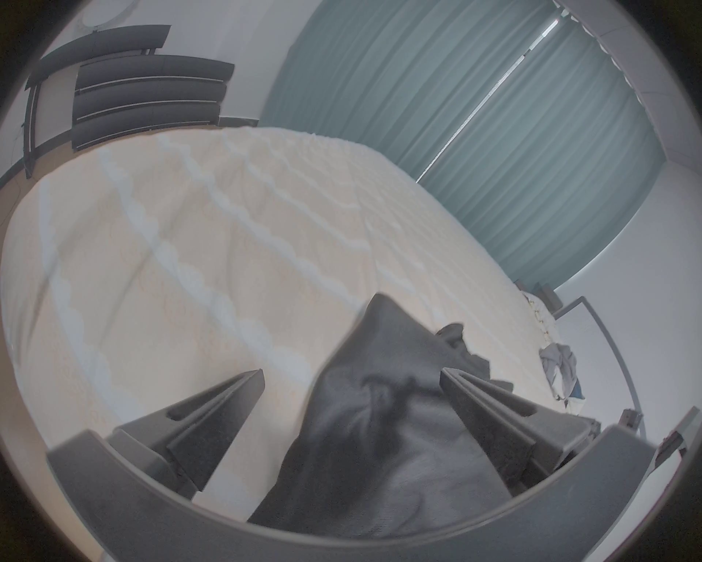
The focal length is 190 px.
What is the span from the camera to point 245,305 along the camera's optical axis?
0.357ft

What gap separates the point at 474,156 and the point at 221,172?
159.5 centimetres

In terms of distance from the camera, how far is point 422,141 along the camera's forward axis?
1.150 meters

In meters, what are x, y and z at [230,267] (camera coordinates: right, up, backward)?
(-0.081, 0.010, -0.116)

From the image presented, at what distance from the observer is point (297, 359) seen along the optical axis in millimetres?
108

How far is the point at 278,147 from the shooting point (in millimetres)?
261

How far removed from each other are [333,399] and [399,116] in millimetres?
1670

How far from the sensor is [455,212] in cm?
133.8

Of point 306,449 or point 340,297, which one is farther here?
point 340,297

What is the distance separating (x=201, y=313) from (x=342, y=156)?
50.8cm

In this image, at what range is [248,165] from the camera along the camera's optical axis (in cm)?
19.1

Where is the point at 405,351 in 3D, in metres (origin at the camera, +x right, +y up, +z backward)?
(0.039, -0.050, -0.128)

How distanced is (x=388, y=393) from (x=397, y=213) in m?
0.356

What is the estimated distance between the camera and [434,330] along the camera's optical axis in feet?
0.673

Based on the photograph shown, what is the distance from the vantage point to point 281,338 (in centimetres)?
11.0

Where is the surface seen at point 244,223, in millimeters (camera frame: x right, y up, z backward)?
(-89, 49, -143)

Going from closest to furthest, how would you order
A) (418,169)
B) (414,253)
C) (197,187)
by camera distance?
(197,187) < (414,253) < (418,169)

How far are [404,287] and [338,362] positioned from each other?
0.452 feet

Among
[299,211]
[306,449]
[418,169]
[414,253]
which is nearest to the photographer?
[306,449]

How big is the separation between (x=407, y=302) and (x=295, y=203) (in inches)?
6.51

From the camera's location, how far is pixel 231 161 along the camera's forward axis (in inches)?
6.98

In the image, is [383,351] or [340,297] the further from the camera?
[340,297]
